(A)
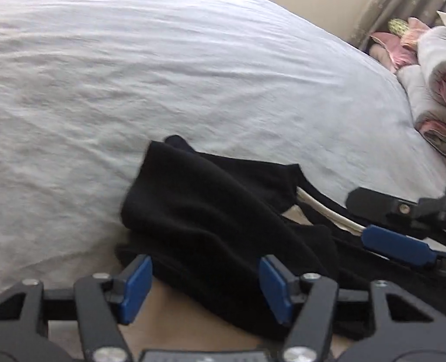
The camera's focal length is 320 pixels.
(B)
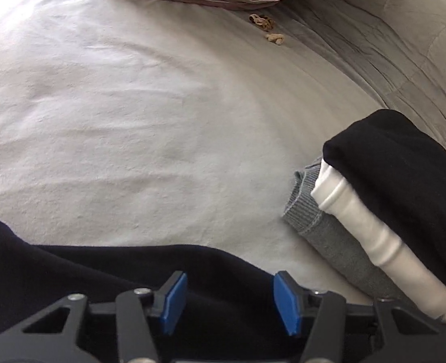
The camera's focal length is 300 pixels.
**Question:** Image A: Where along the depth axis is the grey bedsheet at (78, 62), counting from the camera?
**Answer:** 0.351 m

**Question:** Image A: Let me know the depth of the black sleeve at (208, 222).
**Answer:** 0.220 m

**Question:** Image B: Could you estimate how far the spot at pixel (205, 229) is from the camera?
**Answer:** 0.225 m

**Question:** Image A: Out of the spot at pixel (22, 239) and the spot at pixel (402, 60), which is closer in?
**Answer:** the spot at pixel (22, 239)

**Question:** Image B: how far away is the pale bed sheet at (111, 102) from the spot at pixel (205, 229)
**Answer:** 0.158 m

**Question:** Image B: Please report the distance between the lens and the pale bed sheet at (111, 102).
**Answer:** 0.277 m

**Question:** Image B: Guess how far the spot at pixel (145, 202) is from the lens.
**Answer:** 0.221 m

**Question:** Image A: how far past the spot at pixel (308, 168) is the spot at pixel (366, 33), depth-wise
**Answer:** 1.480 m

